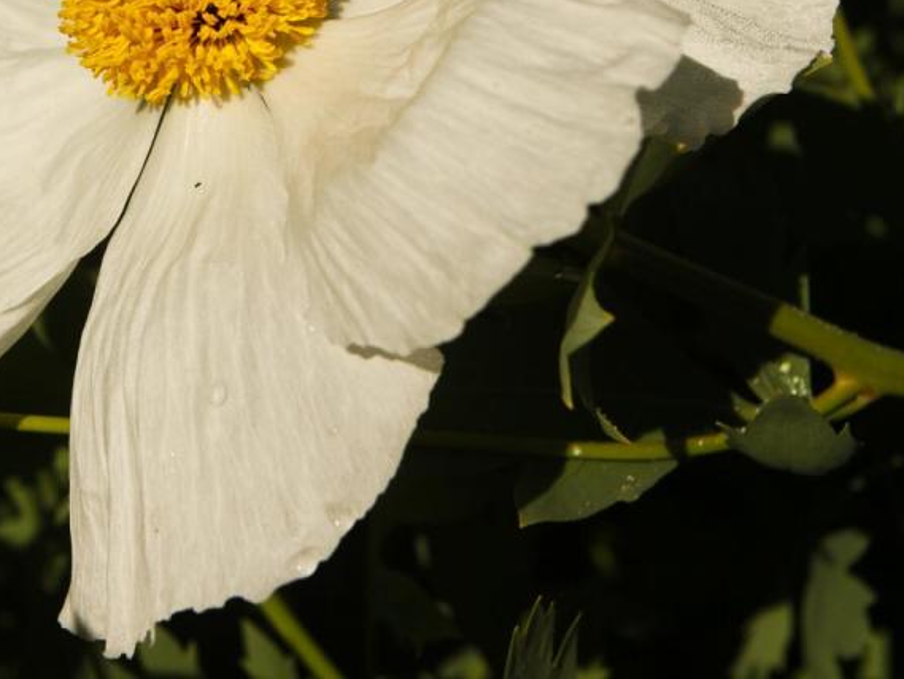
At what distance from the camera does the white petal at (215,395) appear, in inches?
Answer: 12.3 in
